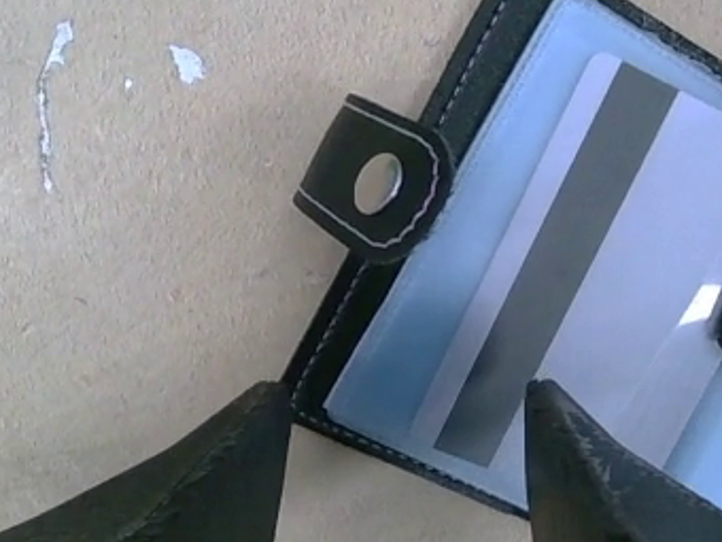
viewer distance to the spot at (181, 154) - 15.7 cm
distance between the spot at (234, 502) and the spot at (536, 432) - 4.8 cm
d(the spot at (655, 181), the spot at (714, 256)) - 2.1 cm
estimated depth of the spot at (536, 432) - 12.9 cm
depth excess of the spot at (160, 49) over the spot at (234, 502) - 4.2 cm
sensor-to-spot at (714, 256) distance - 16.3 cm
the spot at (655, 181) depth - 15.9 cm
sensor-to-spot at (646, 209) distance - 16.0 cm
